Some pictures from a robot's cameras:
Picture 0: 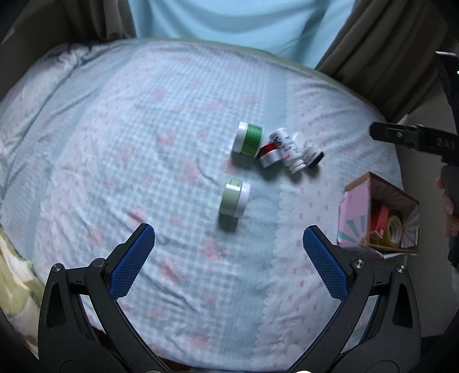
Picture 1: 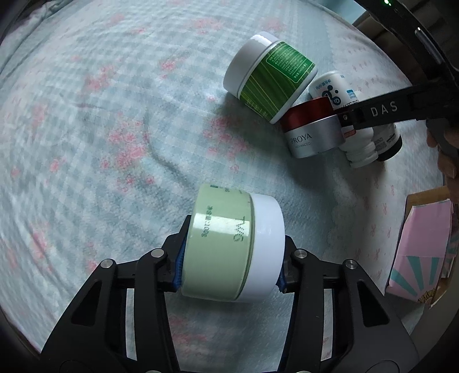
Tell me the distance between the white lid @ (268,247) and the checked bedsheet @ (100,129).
16.1 cm.

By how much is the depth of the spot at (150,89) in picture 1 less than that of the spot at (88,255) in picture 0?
11.4 cm.

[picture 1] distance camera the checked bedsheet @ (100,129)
12.5 cm.

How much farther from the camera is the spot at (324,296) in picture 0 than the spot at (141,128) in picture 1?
15.1 cm.

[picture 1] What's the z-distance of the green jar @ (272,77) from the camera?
11.0 cm.

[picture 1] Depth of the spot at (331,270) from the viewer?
6.7 cm.

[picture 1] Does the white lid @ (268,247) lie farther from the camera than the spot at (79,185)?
No.

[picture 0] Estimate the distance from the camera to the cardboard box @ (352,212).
33.1 cm.

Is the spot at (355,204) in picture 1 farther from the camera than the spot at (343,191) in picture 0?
No.

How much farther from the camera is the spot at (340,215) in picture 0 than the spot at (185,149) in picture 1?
23.6 cm.

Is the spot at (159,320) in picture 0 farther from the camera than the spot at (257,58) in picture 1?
Yes.

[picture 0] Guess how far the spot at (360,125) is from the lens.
51.3 cm.

